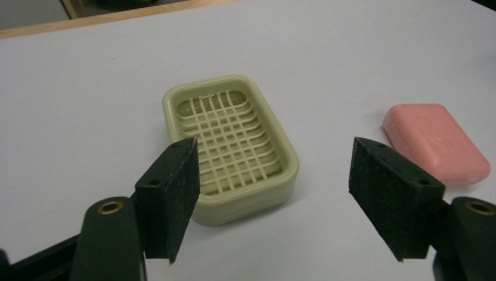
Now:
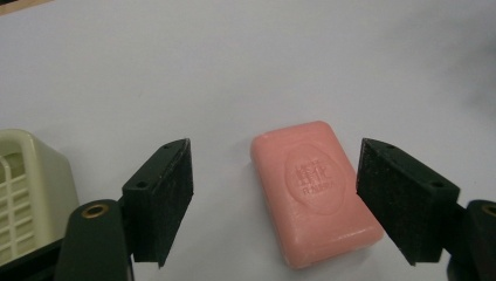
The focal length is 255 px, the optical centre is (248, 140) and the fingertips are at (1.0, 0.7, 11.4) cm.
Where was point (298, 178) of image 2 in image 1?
[430, 132]
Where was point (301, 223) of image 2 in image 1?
[436, 154]
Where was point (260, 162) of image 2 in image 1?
[400, 120]
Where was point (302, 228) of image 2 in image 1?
[438, 156]
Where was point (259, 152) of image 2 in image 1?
[399, 114]
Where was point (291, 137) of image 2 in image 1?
[421, 109]
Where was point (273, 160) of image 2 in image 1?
[410, 120]
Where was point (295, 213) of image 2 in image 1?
[431, 149]
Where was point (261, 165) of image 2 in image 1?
[401, 122]
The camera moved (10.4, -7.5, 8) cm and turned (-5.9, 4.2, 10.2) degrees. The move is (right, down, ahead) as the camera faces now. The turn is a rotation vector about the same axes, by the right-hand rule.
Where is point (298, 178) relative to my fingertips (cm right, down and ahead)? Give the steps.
Match in image 1: (430, 132)
Lens distortion: small
Without the rotation = (430, 132) rotated by (5.9, -4.2, -10.2) degrees = (399, 77)
Disparity in x = 399 − 298 = 101 px
Pixels from centre = 399 − 248 = 151 px
Depth = (focal length × move right − pixels from centre × move ahead) ÷ disparity = (255 × 10.4 − 151 × 8) ÷ 101 = (2652 − 1208) ÷ 101 = 1444 ÷ 101 = 14.3 cm
Right of the camera = (x − centre x) × depth ÷ focal length = (298 − 248) × 14.3 ÷ 255 = 2.8 cm
Down from the camera = (y − centre y) × depth ÷ focal length = (178 − 140) × 14.3 ÷ 255 = 2.1 cm
Offset = (right, down, depth) − fingertips = (2.8, 2.1, 14.3) − (1.0, 0.7, 11.4) = (1.8, 1.4, 2.9) cm
Between the fingers? no
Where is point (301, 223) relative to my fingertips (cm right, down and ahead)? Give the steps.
Match in image 1: (436, 154)
Lens distortion: small
Without the rotation = (436, 154) rotated by (5.9, -4.2, -10.2) degrees = (407, 97)
Disparity in y = 97 − 223 = -126 px
Pixels from centre = 97 − 140 = -43 px
Depth = (focal length × move down − pixels from centre × move ahead) ÷ disparity = (255 × (-7.5) − (-43) × 8) ÷ (-126) = (-1912.5 − (-344)) ÷ (-126) = -1568.5 ÷ (-126) = 12.4 cm
Right of the camera = (x − centre x) × depth ÷ focal length = (301 − 248) × 12.4 ÷ 255 = 2.6 cm
Down from the camera = (y − centre y) × depth ÷ focal length = (223 − 140) × 12.4 ÷ 255 = 4.0 cm
Offset = (right, down, depth) − fingertips = (2.6, 4.0, 12.4) − (1.0, 0.7, 11.4) = (1.6, 3.3, 1.0) cm
Between the fingers? no
